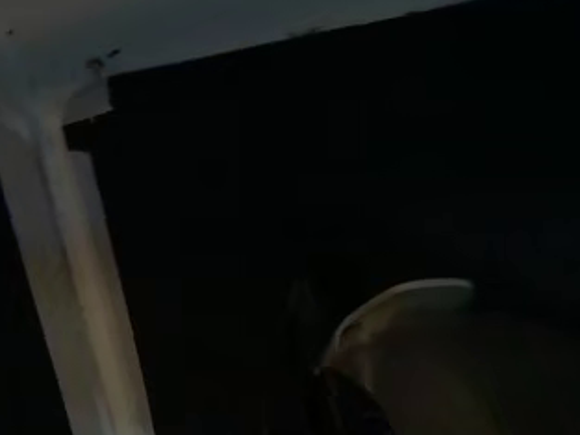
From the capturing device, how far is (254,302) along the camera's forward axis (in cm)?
57.4

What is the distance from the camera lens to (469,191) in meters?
0.59

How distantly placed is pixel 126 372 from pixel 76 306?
0.07 meters

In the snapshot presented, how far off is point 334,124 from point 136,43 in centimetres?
16.2

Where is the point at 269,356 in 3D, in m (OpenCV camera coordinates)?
(-0.016, 0.108, 0.575)

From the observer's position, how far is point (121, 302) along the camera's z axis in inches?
22.35

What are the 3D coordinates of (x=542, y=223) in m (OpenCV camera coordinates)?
(0.195, 0.005, 0.593)

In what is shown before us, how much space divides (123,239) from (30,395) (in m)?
0.14

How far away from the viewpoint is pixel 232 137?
22.70 inches

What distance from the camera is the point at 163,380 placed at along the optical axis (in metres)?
0.57

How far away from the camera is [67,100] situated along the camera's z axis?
568 mm

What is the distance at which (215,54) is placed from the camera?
0.58 meters

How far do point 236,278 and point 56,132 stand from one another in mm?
176

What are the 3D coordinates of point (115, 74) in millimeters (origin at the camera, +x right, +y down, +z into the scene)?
(-132, -107, 571)

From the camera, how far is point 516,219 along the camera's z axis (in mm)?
592

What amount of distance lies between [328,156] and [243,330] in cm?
14.9

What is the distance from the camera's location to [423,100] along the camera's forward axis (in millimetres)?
590

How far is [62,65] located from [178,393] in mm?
265
